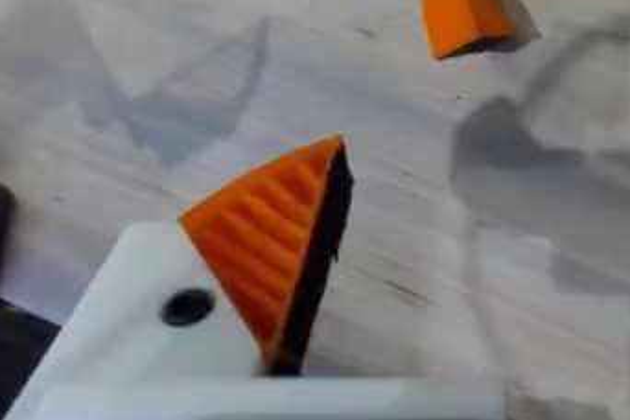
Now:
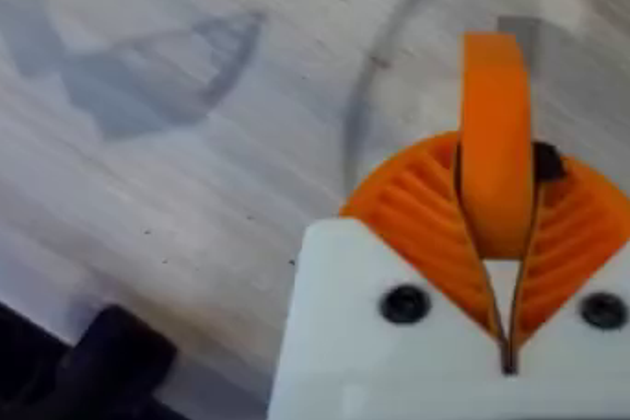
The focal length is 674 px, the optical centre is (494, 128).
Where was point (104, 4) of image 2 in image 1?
[147, 51]
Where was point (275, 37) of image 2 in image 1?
[280, 38]
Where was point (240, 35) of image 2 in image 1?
[253, 45]
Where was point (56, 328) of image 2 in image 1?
hidden
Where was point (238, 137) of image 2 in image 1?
[269, 135]
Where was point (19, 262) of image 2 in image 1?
hidden
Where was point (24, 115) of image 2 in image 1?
[101, 164]
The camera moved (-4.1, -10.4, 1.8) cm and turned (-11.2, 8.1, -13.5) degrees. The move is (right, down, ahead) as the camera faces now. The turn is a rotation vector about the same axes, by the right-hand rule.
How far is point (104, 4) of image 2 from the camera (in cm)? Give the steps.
Match in image 1: (147, 51)
Lens distortion: small
Corrected for the turn = (147, 51) rotated by (11.2, -8.1, 13.5) degrees = (41, -205)
Disparity in y = -205 - 4 = -209 px
Pixels from centre = -205 - 128 = -333 px
Depth = (focal length · move down - pixels from centre · move ahead) / disparity = (674 · (-10.4) - (-333) · 1.8) / (-209) = (-7009.6 - (-599.4)) / (-209) = -6410.2 / (-209) = 30.7 cm
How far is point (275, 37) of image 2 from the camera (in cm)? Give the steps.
Match in image 1: (280, 38)
Lens distortion: small
Corrected for the turn = (280, 38) rotated by (11.2, -8.1, 13.5) degrees = (202, -176)
Disparity in y = -176 - 37 = -213 px
Pixels from centre = -176 - 128 = -304 px
Depth = (focal length · move down - pixels from centre · move ahead) / disparity = (674 · (-10.4) - (-304) · 1.8) / (-213) = (-7009.6 - (-547.2)) / (-213) = -6462.4 / (-213) = 30.3 cm
